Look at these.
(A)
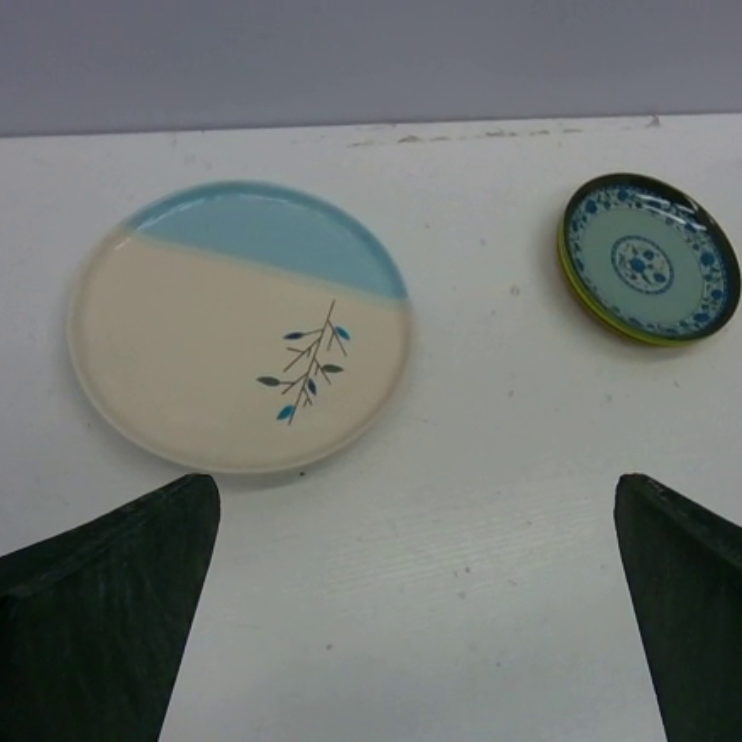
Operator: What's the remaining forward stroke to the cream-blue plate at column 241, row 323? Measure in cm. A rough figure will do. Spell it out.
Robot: Twenty-four centimetres
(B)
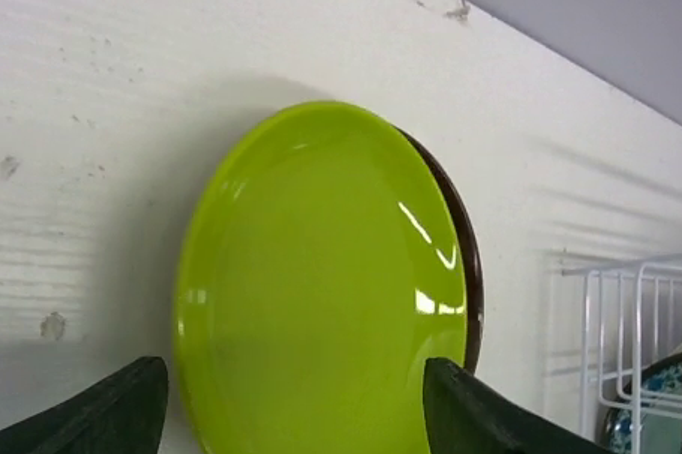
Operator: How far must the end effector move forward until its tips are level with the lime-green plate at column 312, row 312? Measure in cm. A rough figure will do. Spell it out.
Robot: Five centimetres
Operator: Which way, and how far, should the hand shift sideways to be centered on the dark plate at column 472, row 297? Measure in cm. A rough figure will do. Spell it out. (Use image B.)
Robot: Right: eight centimetres
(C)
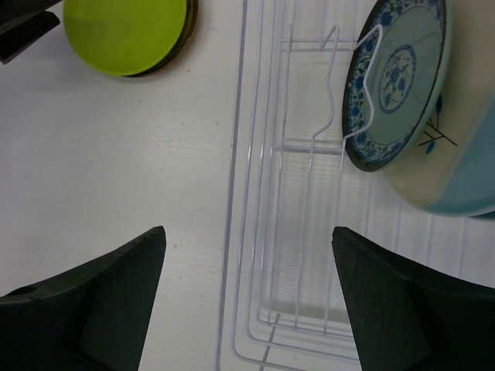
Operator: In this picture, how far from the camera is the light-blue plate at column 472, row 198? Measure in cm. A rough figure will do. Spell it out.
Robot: Nineteen centimetres
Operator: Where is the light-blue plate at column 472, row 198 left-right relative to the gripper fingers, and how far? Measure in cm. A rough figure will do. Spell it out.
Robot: Right: fourteen centimetres
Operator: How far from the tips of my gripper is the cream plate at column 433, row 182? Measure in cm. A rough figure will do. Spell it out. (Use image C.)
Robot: Fifteen centimetres
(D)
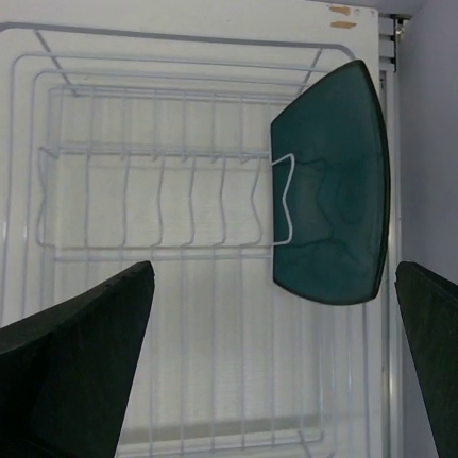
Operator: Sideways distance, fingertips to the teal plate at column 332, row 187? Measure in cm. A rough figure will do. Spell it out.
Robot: Right: four centimetres
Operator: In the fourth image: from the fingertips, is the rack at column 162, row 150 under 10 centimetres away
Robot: No
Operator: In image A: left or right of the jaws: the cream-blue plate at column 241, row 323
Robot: Left
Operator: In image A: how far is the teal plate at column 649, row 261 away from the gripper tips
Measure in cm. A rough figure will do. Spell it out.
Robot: Forty-two centimetres
